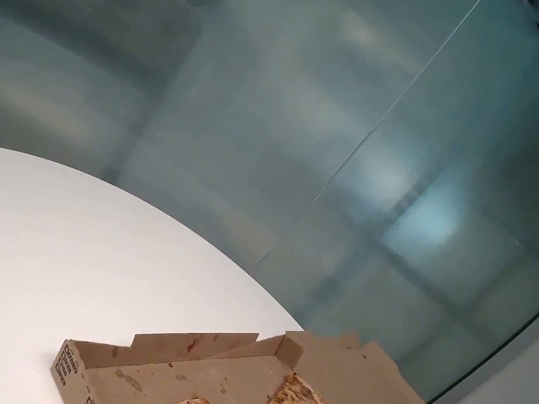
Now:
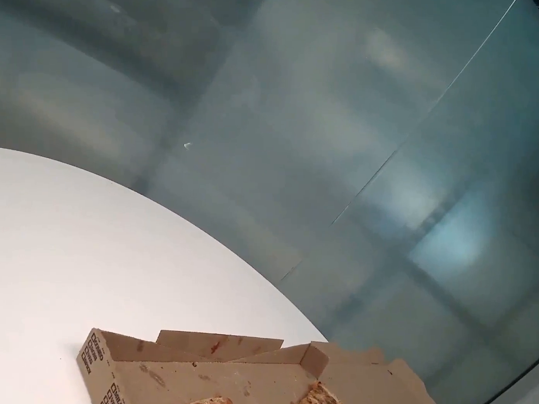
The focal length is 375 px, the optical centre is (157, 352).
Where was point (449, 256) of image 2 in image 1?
[423, 238]
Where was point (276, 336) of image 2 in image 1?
[251, 329]
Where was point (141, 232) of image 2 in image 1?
[114, 225]
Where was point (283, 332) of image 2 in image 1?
[258, 324]
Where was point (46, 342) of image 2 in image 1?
[19, 353]
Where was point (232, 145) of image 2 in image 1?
[205, 131]
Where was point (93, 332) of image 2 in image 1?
[66, 343]
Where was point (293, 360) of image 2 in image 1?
[269, 352]
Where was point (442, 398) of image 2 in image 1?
[417, 376]
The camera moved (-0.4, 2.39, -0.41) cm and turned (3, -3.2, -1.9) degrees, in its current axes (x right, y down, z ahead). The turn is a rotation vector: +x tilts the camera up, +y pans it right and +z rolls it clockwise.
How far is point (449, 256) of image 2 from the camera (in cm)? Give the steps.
Same point in image 1: (423, 238)
Lens distortion: too large to triangulate
Depth ≈ 101.2 cm
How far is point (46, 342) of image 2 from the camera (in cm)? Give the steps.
Same point in image 1: (19, 353)
Lens distortion: small
Corrected for the turn = (19, 353) rotated by (-3, 3.2, 1.9) degrees = (42, 368)
Disparity in y = 368 - 342 = 26 px
Pixels from centre = 368 - 352 = 16 px
Depth = (focal length · move down - pixels from centre · move ahead) / disparity = (375 · 2.39 - 16 · (-0.41)) / 26 = (896.25 - (-6.56)) / 26 = 902.81 / 26 = 34.7 cm
